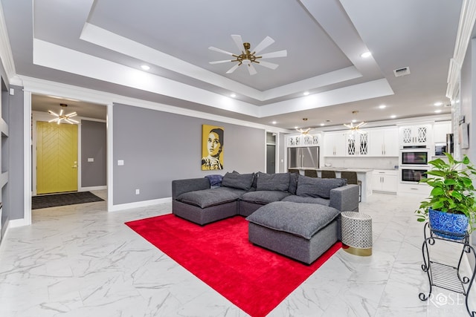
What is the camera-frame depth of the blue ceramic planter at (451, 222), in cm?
178.7
